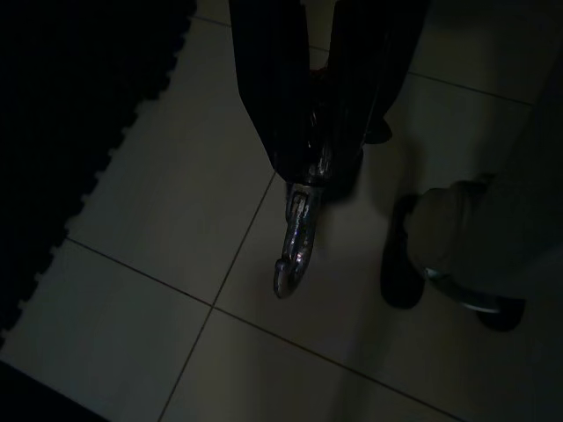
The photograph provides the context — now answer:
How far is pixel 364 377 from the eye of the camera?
581mm

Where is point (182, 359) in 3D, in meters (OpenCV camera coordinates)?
(-0.180, 0.259, 0.637)

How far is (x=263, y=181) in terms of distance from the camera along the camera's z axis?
710 mm

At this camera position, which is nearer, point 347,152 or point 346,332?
point 347,152

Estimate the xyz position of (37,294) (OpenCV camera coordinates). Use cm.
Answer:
(-49.7, 16.0, 71.3)

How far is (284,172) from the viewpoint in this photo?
0.09 meters

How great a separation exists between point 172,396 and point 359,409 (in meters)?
0.32

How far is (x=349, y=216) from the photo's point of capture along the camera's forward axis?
2.166 feet

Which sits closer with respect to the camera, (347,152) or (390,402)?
(347,152)

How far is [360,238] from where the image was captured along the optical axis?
64.6 centimetres

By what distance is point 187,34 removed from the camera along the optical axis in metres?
0.85

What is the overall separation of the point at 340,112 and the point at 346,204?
0.60 m

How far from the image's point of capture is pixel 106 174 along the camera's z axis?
77.5cm

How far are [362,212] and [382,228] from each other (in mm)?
45

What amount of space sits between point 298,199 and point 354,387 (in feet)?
1.92

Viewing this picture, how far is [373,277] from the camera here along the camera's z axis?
62.1 cm
